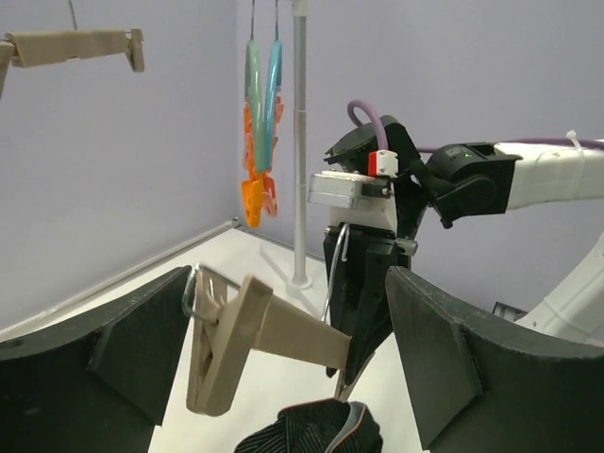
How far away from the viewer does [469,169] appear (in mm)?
337

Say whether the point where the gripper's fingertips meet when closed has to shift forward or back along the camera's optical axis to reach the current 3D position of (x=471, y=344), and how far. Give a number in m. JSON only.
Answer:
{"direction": "back", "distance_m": 0.072}

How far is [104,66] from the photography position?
0.672 meters

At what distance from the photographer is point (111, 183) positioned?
753 mm

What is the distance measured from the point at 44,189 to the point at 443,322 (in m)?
0.749

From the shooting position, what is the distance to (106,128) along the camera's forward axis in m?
0.709

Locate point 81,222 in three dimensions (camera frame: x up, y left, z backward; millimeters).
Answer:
(19, 441, -723)

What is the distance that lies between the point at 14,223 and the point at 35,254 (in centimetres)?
7.1

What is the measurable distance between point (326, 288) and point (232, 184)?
44.8 centimetres

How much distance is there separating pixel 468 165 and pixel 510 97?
44.3 centimetres

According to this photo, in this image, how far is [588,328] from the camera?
43.7 cm

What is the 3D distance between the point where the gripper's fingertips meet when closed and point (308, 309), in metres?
0.630

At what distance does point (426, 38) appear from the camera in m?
0.704

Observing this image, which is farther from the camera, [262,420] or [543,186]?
[262,420]

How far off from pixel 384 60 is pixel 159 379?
0.784m

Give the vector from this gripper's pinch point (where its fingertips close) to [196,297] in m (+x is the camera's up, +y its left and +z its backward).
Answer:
(-0.011, 0.038, 0.000)

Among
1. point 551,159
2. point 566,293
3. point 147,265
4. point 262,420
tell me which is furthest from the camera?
point 147,265

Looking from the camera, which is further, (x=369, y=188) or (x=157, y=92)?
(x=157, y=92)

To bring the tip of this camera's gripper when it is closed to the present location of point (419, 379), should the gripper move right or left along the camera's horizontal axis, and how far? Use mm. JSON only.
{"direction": "right", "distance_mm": 41}

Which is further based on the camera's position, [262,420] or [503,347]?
[262,420]

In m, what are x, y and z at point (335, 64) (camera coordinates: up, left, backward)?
(0.369, -0.068, -0.812)

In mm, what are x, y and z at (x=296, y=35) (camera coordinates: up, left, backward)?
(305, 12, -571)

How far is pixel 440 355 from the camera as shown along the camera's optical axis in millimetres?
95

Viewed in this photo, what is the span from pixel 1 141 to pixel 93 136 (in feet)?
0.486

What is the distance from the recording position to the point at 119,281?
80.1cm

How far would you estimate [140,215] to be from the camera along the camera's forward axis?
2.743 feet

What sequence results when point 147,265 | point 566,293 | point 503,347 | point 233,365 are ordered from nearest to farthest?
point 503,347
point 233,365
point 566,293
point 147,265
